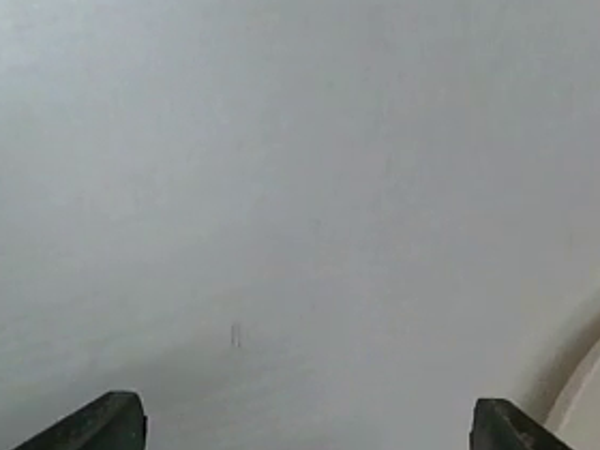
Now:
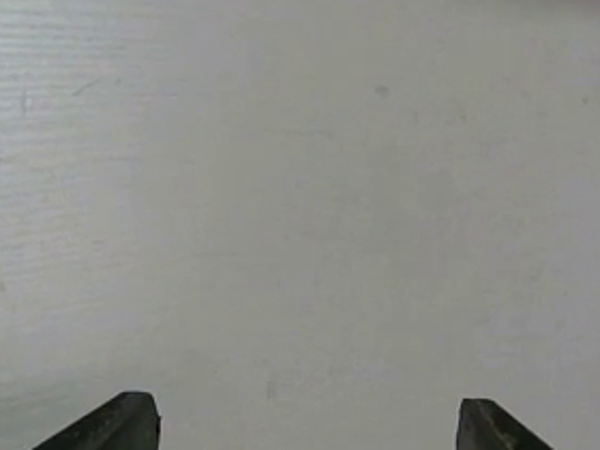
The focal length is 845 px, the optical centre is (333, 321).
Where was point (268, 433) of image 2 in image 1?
[234, 402]
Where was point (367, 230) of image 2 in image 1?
[345, 146]
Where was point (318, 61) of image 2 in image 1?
out of view
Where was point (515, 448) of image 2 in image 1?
on the gripper
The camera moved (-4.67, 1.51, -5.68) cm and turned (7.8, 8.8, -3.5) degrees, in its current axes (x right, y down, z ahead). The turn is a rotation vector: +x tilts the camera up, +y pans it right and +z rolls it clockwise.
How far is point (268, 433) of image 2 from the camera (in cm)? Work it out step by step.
In image 1: (234, 402)
Lens distortion: small
Corrected for the turn = (234, 402) rotated by (-7.8, -8.8, 3.5) degrees = (86, 514)
Disparity in x = 86 − 268 = -182 px
Pixels from centre = 86 − 333 = -247 px
Depth = (focal length × move right − pixels from centre × move ahead) ÷ disparity = (845 × (-4.67) − (-247) × (-5.68)) ÷ (-182) = (-3946.15 − 1402.96) ÷ (-182) = -5349.11 ÷ (-182) = 29.4 cm
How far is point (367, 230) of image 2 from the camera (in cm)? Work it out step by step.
In image 1: (345, 146)
Lens distortion: small
Corrected for the turn = (345, 146) rotated by (-7.8, -8.8, 3.5) degrees = (222, 260)
Disparity in x = 222 − 367 = -145 px
Pixels from centre = 222 − 333 = -111 px
Depth = (focal length × move right − pixels from centre × move ahead) ÷ disparity = (845 × (-4.67) − (-111) × (-5.68)) ÷ (-145) = (-3946.15 − 630.48) ÷ (-145) = -4576.63 ÷ (-145) = 31.6 cm
